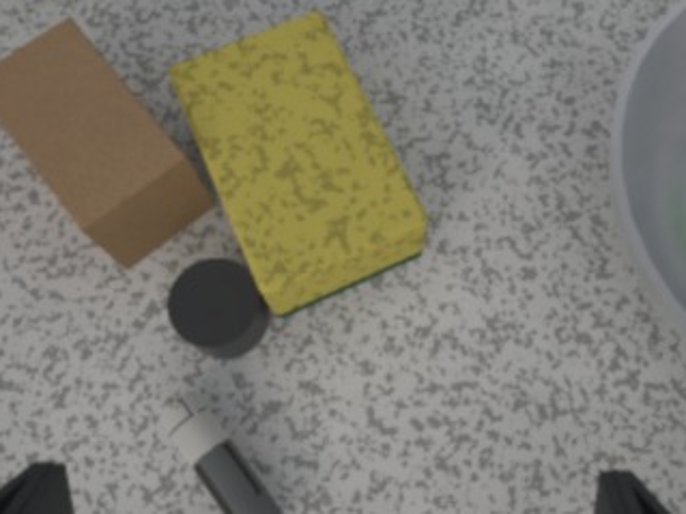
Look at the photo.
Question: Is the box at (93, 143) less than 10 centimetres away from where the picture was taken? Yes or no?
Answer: No.

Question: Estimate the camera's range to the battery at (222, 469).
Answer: 23.9 centimetres.

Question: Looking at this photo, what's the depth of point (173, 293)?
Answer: 24.6 centimetres.

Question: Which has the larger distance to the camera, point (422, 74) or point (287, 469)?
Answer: Point (422, 74).

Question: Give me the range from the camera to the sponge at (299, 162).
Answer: 24.1 centimetres.

